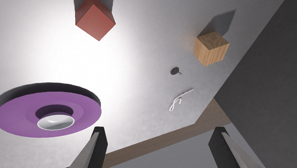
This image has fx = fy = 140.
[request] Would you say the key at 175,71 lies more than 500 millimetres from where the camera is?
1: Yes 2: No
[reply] 2
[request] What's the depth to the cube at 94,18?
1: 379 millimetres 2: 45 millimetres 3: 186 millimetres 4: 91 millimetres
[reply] 3
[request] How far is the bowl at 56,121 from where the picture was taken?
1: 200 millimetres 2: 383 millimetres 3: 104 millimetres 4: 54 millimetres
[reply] 2
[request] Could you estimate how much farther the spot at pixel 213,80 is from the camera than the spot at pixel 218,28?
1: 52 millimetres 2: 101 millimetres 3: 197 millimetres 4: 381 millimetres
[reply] 3
